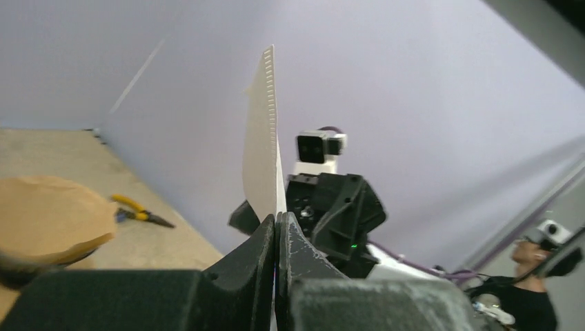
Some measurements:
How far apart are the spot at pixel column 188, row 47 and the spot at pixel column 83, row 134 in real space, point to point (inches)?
roughly 14.7 inches
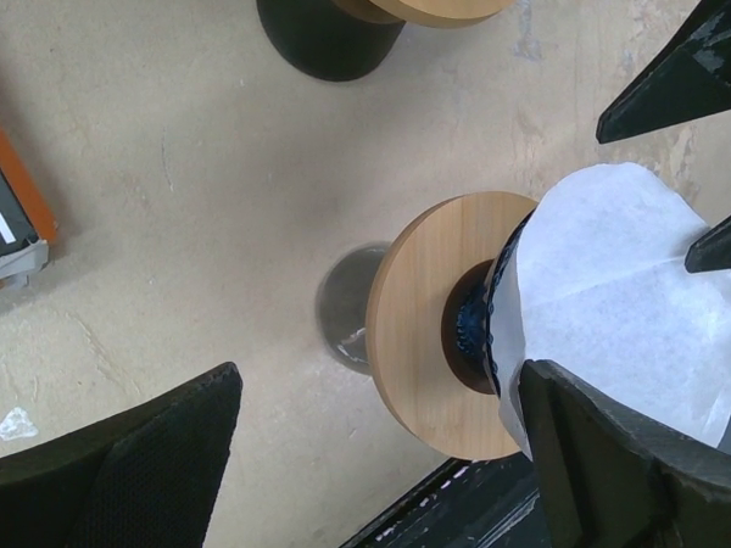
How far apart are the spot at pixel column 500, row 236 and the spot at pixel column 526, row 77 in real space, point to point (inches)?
roughly 9.2 inches
